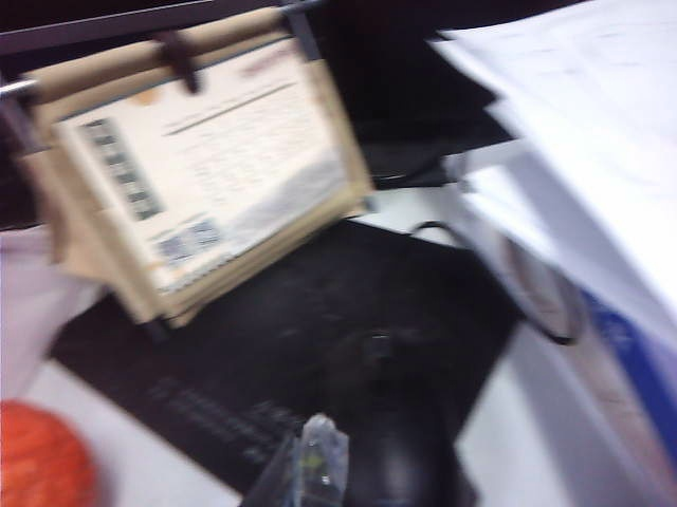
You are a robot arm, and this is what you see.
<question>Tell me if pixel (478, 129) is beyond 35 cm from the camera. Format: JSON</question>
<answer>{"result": true}</answer>
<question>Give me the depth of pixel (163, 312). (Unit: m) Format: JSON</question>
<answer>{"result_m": 0.29}</answer>
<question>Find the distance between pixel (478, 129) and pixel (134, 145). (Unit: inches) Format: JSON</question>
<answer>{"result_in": 12}</answer>
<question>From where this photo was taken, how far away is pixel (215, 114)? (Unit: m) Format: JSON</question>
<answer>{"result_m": 0.31}</answer>
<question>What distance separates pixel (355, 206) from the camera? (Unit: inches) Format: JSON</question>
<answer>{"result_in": 15}</answer>
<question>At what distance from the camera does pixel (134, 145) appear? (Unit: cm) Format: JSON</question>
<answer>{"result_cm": 29}</answer>
